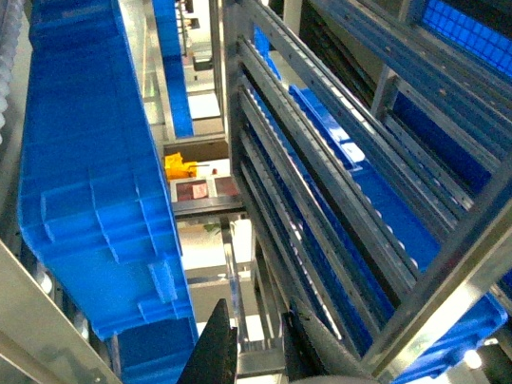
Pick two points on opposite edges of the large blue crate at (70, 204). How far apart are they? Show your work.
True size ≈ 15.0 cm
Endpoints: (19, 216), (164, 183)
Apparent size = √((164 − 19)² + (216 − 183)²) = 149 px
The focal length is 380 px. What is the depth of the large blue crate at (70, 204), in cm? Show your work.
Depth = focal length × true size ÷ apparent size = 380 × 15.0 ÷ 149 = 38.3 cm
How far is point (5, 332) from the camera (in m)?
0.39
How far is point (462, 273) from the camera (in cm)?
42.6
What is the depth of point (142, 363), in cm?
69.9
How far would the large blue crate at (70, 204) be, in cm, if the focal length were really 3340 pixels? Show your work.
Depth = focal length × true size ÷ apparent size = 3340 × 15.0 ÷ 149 = 336.2 cm
